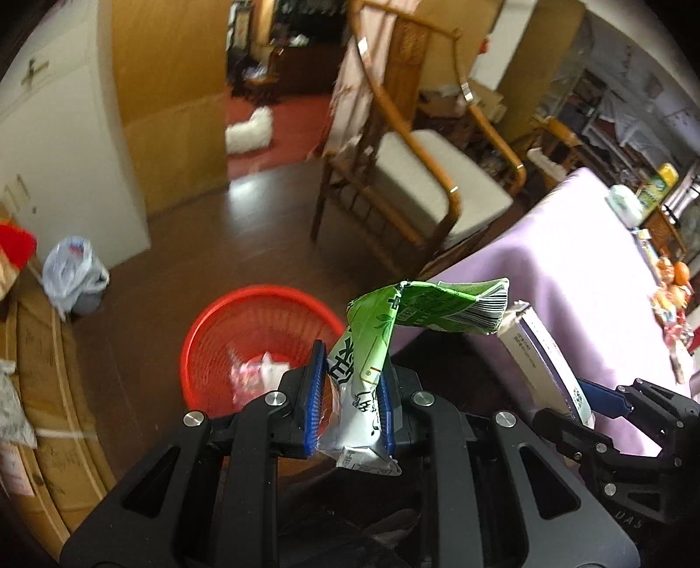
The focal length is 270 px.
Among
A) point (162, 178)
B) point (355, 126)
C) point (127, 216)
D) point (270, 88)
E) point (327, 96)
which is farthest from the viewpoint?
point (327, 96)

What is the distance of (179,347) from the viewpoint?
0.740 m

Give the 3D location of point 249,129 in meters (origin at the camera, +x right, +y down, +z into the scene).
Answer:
(-0.754, -1.119, 1.673)

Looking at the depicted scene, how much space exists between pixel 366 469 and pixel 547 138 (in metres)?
2.471

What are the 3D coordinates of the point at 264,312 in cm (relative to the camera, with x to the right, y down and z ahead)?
(-12.2, 4.6, 36.3)

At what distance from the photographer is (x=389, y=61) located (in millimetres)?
634

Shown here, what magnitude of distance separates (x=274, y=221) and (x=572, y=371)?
119.9 cm

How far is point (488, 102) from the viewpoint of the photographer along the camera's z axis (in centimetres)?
165.2

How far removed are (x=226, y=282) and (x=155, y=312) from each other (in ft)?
1.005

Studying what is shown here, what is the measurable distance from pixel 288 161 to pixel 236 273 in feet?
3.730

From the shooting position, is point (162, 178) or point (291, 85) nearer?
point (162, 178)

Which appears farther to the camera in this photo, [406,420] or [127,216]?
[127,216]

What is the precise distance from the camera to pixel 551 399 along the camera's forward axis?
0.109 metres

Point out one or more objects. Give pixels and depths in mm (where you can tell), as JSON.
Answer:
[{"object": "wooden armchair", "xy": [420, 175]}, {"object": "red mesh basket", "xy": [228, 332]}, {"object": "purple cloth", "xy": [582, 280], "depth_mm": 206}, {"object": "white plastic bag", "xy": [75, 271]}]

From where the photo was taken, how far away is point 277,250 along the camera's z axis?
107.4cm

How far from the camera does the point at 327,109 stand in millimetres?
2462

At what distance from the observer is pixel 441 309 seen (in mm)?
99

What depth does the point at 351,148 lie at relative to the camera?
2.402 ft
